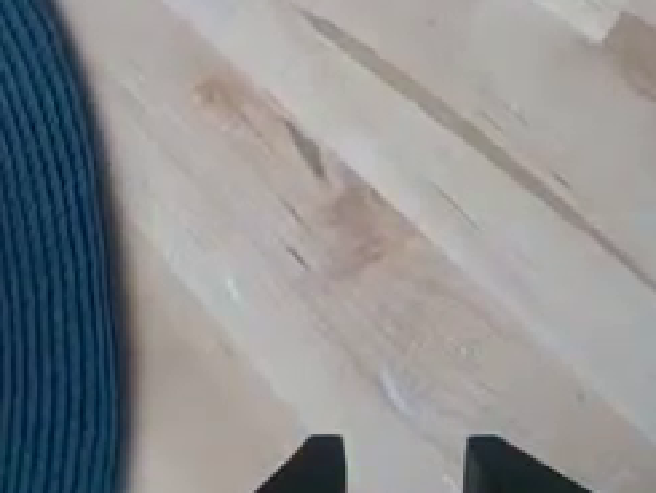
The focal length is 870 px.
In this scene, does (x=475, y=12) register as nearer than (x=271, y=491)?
No

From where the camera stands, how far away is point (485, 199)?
5.98 inches

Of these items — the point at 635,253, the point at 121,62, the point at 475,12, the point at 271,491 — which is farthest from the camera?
the point at 121,62

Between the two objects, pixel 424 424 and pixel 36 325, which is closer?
pixel 424 424

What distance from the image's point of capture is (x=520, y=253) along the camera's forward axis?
0.482 ft

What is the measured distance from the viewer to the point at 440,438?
15.0 cm

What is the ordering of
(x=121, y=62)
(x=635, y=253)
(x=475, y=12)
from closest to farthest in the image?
(x=635, y=253), (x=475, y=12), (x=121, y=62)

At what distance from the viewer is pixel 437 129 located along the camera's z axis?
0.522ft

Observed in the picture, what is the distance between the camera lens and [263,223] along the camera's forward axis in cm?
17.9

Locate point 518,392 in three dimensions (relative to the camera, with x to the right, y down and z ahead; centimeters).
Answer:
(3.2, 2.5, 14.3)

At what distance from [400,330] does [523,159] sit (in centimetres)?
3.7

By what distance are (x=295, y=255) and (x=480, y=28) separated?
5.5cm

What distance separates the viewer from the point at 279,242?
176mm

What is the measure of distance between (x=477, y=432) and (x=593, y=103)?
5.8 centimetres

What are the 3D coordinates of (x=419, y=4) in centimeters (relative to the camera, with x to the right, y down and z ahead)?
(1.7, -4.4, 16.5)

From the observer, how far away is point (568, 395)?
0.139 m

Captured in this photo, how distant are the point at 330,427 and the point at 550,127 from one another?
0.067m

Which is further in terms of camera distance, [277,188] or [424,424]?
[277,188]

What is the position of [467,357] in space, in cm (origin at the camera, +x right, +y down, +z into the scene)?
(2.4, 1.9, 15.0)

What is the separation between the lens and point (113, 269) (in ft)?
0.659

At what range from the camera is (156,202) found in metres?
0.197
